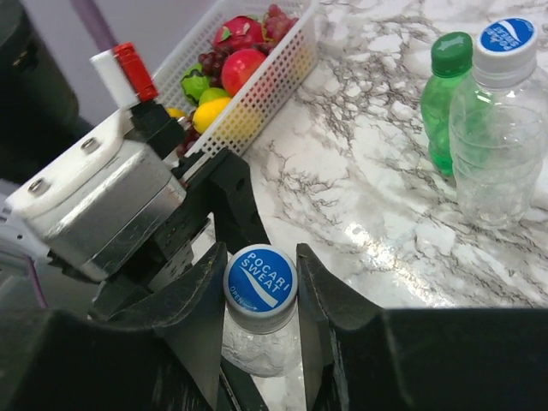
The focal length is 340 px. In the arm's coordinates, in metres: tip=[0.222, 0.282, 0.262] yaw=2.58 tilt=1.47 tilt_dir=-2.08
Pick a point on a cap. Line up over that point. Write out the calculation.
Cap: at (259, 284)
Spot straight below the gripper: (380, 348)
Error right in the image ≈ 0.007 m (measured parallel to the ground, though from here the point appears left of the landing spot)
Error up in the image ≈ -0.021 m (measured parallel to the ground, though from here the point appears above the landing spot)
Image right, in the arm's axes = (cos(yaw), sin(yaw)) = (cos(2.58), sin(2.58)) = (-0.846, 0.533)
Image up, in the arm's axes = (-sin(yaw), cos(yaw)) = (-0.533, -0.846)
Move = error right × image right + error up × image up = 0.007 × (-0.846, 0.533) + (-0.021) × (-0.533, -0.846) = (0.005, 0.021) m
New position = tip + move = (0.222, 0.282) + (0.005, 0.021) = (0.227, 0.303) m
Length of the move = √(0.005² + 0.021²) = 0.022 m
Lined up before moving (within 0.02 m)? 0.022 ≥ 0.02, so no
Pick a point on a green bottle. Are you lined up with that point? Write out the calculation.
Green bottle: at (451, 49)
Spot straight below the gripper: (380, 348)
Error right in the image ≈ 0.123 m
Error up in the image ≈ 0.178 m
Image right, in the arm's axes = (cos(yaw), sin(yaw)) = (cos(2.58), sin(2.58)) = (-0.846, 0.533)
Image up, in the arm's axes = (-sin(yaw), cos(yaw)) = (-0.533, -0.846)
Move = error right × image right + error up × image up = 0.123 × (-0.846, 0.533) + 0.178 × (-0.533, -0.846) = (-0.199, -0.085) m
New position = tip + move = (0.222, 0.282) + (-0.199, -0.085) = (0.023, 0.197) m
Length of the move = √((-0.199)² + (-0.085)²) = 0.216 m
Lined up (within 0.02 m)? 0.216 ≥ 0.02, so no
